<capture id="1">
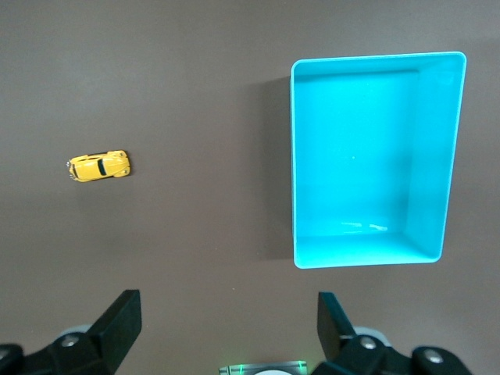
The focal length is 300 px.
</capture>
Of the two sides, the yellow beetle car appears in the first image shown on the left.
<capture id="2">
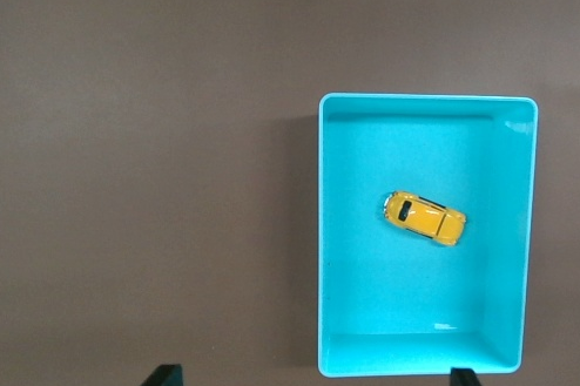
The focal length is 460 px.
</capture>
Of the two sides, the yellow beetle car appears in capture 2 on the right.
